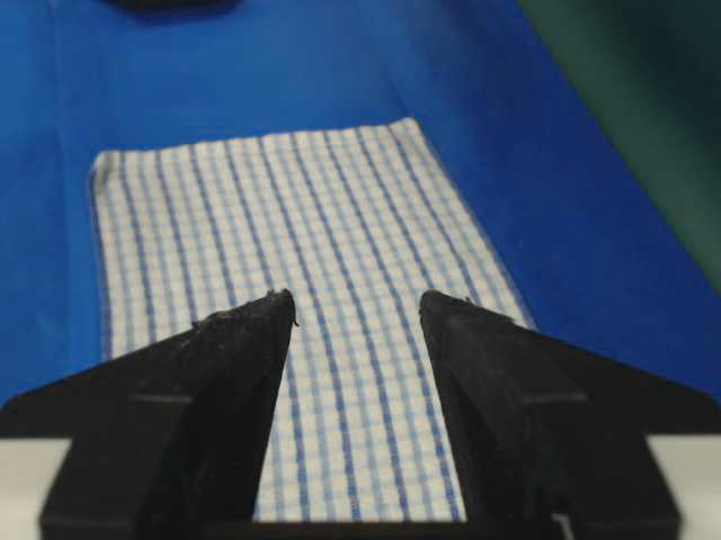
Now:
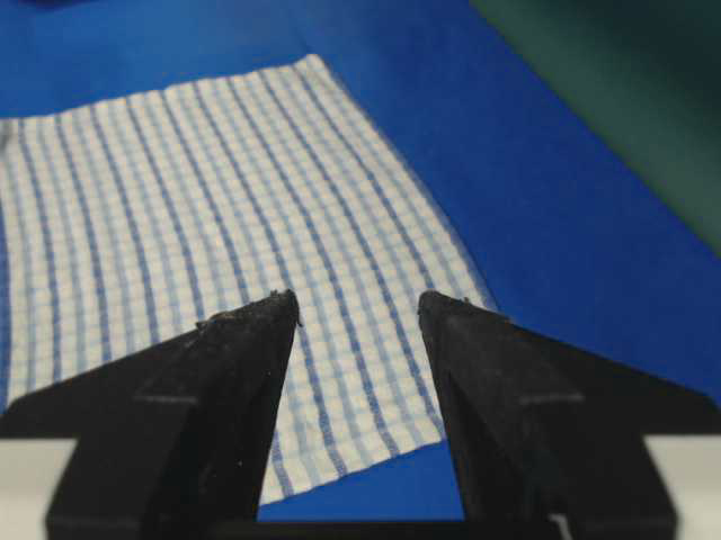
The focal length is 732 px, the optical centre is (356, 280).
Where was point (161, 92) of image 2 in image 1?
[259, 140]
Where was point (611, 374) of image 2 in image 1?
on the gripper
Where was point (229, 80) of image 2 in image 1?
[325, 134]
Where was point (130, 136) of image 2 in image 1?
[228, 185]
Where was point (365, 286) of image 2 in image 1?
hidden
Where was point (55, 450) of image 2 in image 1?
on the gripper
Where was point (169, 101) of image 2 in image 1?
[266, 149]
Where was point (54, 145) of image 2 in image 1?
[155, 186]
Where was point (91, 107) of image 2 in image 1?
[191, 147]
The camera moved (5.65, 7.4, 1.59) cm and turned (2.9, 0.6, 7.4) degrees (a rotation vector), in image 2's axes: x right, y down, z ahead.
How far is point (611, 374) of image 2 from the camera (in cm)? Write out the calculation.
Same point in image 1: it moves with the camera, so can't triangulate
Depth ≈ 9.8 cm
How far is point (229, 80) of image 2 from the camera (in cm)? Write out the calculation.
Same point in image 1: (325, 134)
Lens distortion: small
With the camera's turn undone = (325, 134) rotated by (-2.9, -0.6, -7.4) degrees = (302, 178)
Disparity in y = 178 - 80 = 98 px
Pixels from centre = 178 - 280 = -102 px
Depth = (focal length × move down - pixels from centre × move ahead) / disparity = (732 × 7.4 - (-102) × 1.59) / 98 = (5416.8 - (-162.18)) / 98 = 5578.98 / 98 = 56.9 cm
